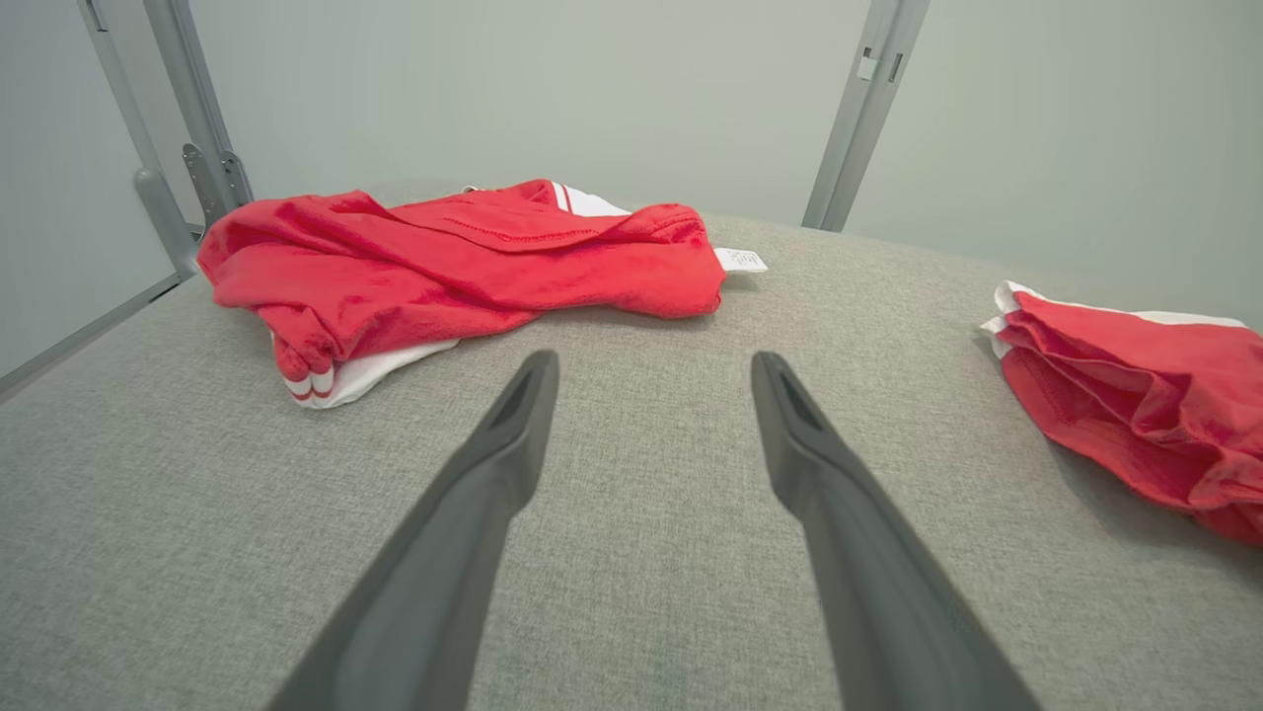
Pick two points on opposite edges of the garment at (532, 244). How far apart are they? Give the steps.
Actual size ≈ 25.7 cm
Endpoints: (257, 313), (687, 206)
Size in the image = √((687 − 257)² + (313 − 206)²) = 443 px
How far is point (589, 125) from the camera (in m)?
0.720
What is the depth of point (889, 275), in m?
0.370
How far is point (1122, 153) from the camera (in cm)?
65.3
